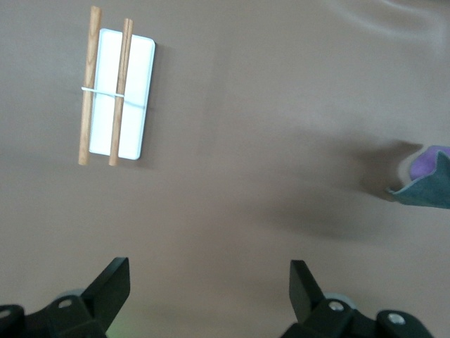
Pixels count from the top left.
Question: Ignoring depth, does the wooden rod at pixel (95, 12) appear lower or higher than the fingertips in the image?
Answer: higher

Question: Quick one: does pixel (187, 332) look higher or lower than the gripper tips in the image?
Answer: lower

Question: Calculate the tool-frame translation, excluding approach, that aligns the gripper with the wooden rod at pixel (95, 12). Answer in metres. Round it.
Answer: left by 0.19 / up by 0.28

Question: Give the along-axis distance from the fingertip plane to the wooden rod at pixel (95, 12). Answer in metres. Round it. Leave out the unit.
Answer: 0.26

